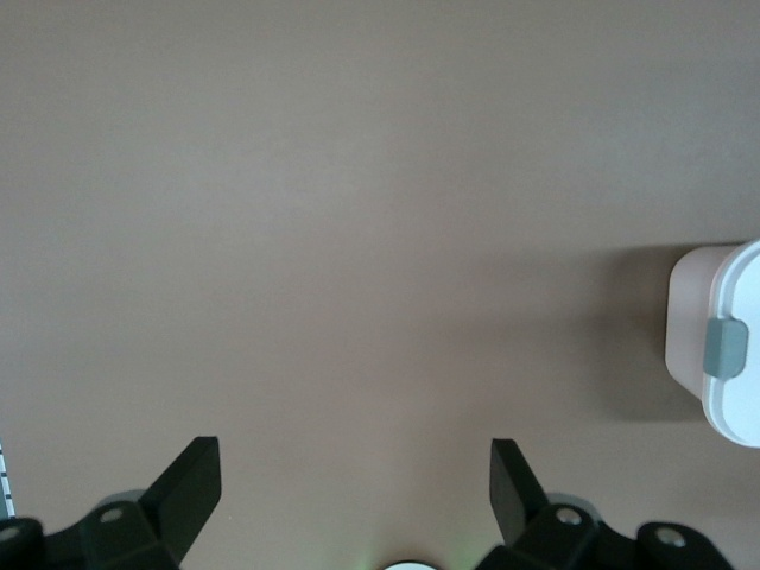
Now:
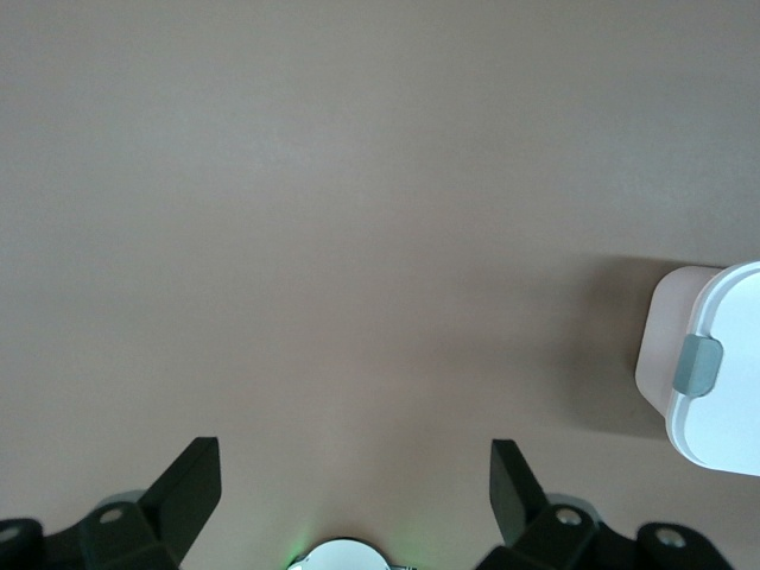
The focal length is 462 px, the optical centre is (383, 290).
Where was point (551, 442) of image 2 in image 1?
[592, 439]
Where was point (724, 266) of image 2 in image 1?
[737, 243]
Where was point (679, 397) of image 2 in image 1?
[712, 380]
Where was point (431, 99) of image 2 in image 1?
[423, 127]
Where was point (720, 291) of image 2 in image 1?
[734, 272]
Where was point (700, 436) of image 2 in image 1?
[739, 417]
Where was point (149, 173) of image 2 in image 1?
[167, 239]
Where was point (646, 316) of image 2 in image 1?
[666, 302]
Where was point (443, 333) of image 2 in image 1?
[469, 348]
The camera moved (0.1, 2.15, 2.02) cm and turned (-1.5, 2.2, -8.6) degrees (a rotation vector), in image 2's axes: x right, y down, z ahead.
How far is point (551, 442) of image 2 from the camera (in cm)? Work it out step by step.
In image 1: (592, 439)
Lens distortion: small
Without the rotation = (592, 439) rotated by (1.5, -2.2, 8.6) degrees = (546, 451)
Shift in y = 451 - 442 = 9 px, too small to triangulate
Depth by eye: about 67.9 cm
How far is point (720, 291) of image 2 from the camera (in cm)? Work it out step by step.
In image 1: (734, 272)
Lens distortion: small
Without the rotation = (734, 272) rotated by (1.5, -2.2, 8.6) degrees = (706, 311)
Shift in y = 311 - 291 = 20 px
Pixels from centre = 311 - 290 = 21 px
Depth = (focal length * move down - pixels from centre * move ahead) / shift = (462 * 2.15 - 21 * 2.02) / 20 = (993.3 - 42.42) / 20 = 950.88 / 20 = 47.5 cm
